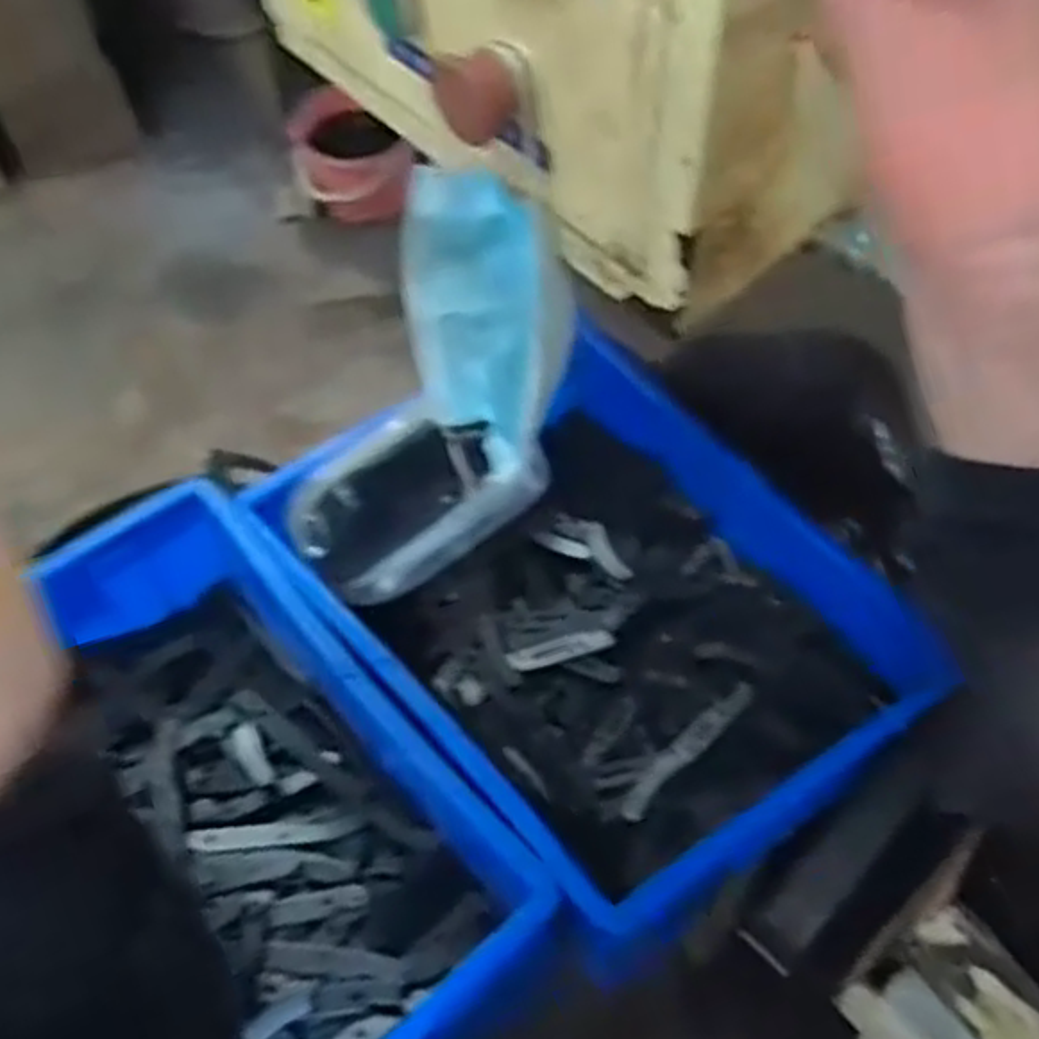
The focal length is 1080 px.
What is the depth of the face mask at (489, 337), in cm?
55.6
